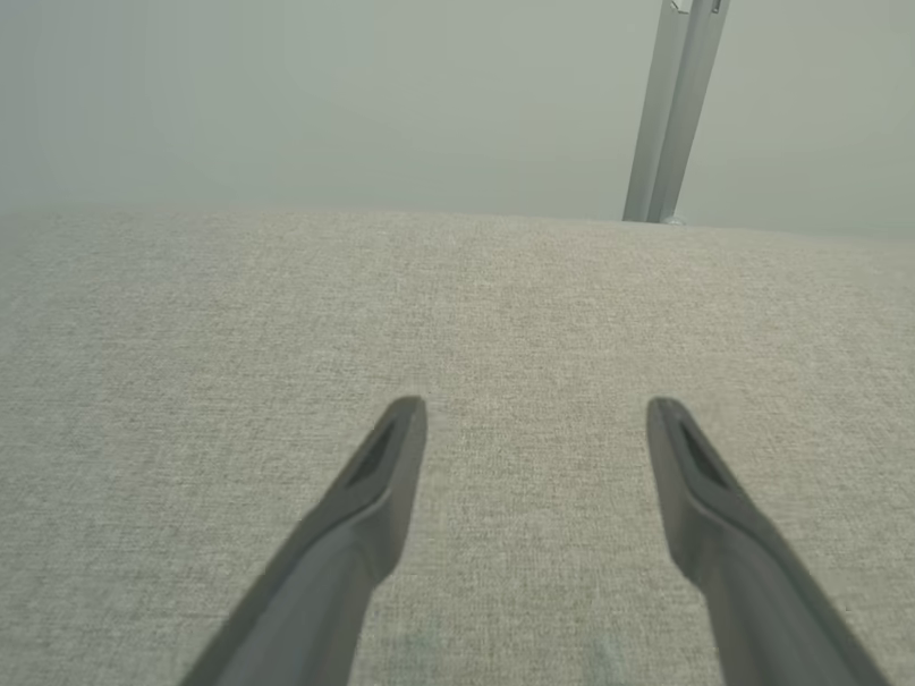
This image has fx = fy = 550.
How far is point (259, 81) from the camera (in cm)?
56.4
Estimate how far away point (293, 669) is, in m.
0.06
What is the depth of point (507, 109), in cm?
60.1
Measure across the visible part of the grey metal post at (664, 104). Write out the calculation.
True size ~ 6.7 cm
Opposite edges: (644, 101), (700, 111)
Size in pixels = sqrt((700 - 644)**2 + (111 - 101)**2) = 57 px
